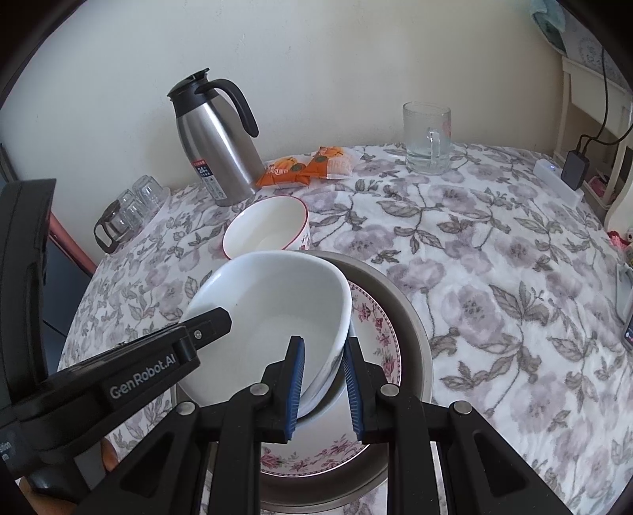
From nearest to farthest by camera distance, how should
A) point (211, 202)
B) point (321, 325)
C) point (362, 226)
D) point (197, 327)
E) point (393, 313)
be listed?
point (197, 327) < point (321, 325) < point (393, 313) < point (362, 226) < point (211, 202)

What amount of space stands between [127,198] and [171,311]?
1.629 ft

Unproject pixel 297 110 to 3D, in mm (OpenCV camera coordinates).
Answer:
(-52, -370, 439)

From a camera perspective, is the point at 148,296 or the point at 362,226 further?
the point at 148,296

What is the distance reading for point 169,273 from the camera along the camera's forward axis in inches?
15.00

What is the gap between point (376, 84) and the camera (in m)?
0.371

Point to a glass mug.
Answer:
(427,137)

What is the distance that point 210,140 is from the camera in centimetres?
34.4

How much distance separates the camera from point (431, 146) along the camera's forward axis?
310 millimetres

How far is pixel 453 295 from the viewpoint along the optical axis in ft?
0.773

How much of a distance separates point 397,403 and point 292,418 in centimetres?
3.4

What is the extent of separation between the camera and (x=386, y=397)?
0.071m

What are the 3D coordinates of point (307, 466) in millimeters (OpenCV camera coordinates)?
(-10, 136, 139)

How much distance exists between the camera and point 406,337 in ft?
0.563

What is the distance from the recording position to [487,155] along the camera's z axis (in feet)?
1.178

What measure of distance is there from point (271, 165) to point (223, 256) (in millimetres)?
192

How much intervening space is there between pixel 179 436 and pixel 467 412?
88 mm

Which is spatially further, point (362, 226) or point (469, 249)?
point (362, 226)
